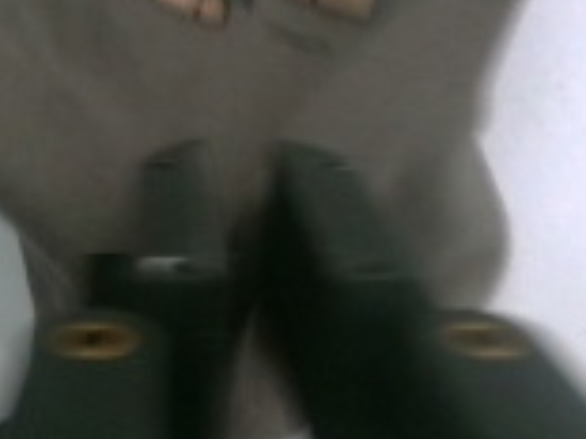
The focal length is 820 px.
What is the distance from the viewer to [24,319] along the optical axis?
134 millimetres

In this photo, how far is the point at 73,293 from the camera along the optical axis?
0.345ft

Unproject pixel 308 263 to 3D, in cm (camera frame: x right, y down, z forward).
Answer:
(0.1, 0.4, 8.6)

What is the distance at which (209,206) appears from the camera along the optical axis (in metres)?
0.09

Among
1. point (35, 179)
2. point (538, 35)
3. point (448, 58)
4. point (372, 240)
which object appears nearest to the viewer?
point (372, 240)

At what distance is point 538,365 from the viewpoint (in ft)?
0.23

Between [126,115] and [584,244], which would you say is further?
[584,244]

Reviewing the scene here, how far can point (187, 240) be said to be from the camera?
0.08m

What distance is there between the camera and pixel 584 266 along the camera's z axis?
0.15 metres

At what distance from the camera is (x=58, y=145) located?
0.385 feet

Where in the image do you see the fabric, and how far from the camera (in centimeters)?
(153,70), 13.0 centimeters

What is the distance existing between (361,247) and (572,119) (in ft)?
0.34

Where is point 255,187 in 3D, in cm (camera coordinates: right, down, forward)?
(-0.6, -0.5, 11.6)

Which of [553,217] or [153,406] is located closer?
[153,406]

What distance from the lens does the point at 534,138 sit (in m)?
0.17

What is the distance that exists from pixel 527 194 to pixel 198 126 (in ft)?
0.23

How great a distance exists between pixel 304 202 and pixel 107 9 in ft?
0.22
